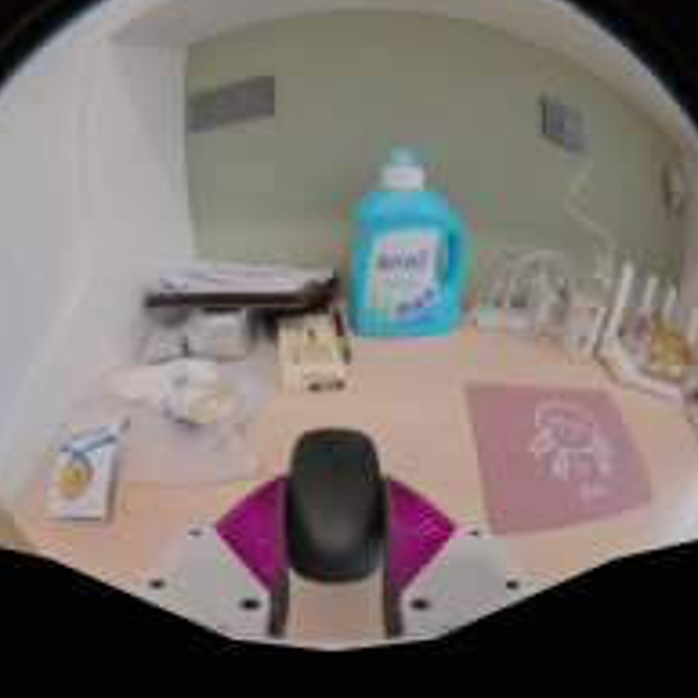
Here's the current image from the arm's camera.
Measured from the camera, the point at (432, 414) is 34.2 cm away.
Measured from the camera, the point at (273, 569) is 7.5 cm away.
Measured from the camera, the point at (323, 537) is 10.9 cm away.
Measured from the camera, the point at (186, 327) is 38.9 cm away.
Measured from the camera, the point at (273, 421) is 32.9 cm away.
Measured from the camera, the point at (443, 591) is 6.4 cm away.
